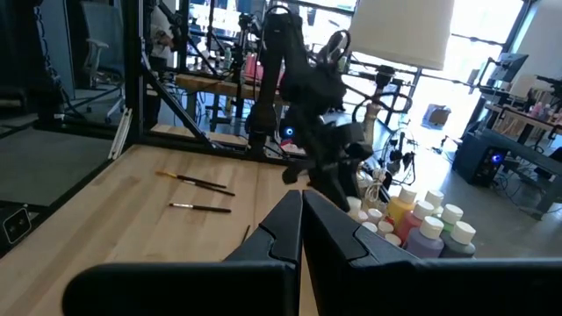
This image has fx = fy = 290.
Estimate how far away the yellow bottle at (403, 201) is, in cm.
50.3
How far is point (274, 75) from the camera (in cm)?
75.5
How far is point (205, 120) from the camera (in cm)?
271.6
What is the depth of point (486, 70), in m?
3.679
